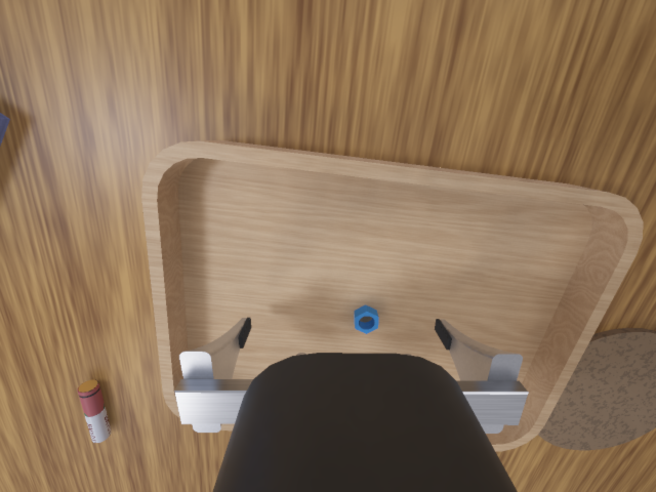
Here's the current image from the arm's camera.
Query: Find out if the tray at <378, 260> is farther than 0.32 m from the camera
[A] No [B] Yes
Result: A
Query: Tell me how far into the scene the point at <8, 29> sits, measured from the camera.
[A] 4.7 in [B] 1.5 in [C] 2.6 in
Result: A
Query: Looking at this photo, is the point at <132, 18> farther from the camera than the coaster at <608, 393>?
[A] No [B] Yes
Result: A
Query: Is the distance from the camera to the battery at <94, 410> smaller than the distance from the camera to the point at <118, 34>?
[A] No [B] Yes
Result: A
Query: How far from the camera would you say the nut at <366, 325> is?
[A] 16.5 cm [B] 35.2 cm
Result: A
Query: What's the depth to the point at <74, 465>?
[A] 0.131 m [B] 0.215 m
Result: B
